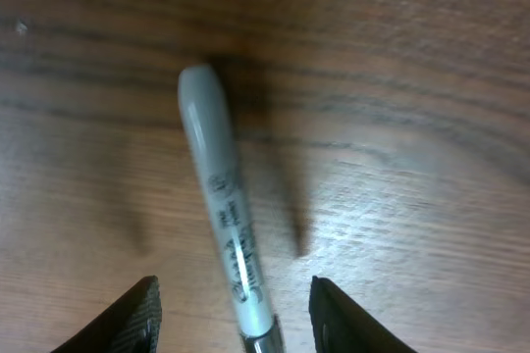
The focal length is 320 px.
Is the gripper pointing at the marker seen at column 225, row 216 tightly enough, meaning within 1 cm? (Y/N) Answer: N.
